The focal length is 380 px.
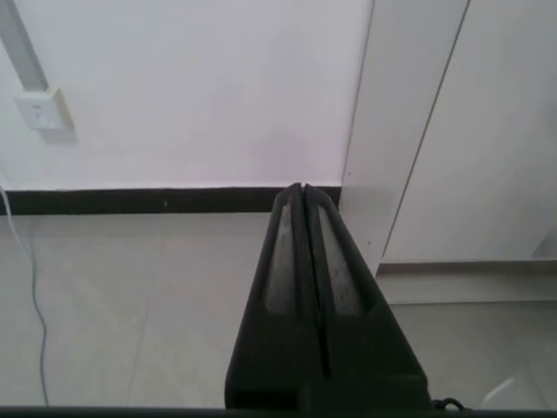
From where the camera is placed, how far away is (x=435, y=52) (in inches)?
14.99

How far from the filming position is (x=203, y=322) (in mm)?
633

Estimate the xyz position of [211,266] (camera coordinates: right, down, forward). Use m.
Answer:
(-0.125, 0.106, 0.702)

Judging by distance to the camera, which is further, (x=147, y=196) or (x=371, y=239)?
(x=147, y=196)

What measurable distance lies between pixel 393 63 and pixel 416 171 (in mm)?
144

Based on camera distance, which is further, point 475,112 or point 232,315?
point 232,315

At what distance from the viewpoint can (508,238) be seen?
561 millimetres

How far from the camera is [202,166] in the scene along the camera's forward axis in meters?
0.710

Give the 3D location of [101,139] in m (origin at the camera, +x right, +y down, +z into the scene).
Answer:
(-0.311, -0.121, 0.658)

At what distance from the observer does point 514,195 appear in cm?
49.8

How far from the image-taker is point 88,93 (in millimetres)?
603

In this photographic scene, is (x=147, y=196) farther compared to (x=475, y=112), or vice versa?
(x=147, y=196)

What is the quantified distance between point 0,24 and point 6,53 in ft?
0.154

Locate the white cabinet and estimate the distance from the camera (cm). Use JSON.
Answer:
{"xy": [483, 128], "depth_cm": 41.8}

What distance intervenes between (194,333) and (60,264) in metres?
0.291

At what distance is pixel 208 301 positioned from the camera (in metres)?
0.658

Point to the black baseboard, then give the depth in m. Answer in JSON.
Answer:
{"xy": [110, 200], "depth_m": 0.732}

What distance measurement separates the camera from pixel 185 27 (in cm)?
55.4

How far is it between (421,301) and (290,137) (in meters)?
0.375
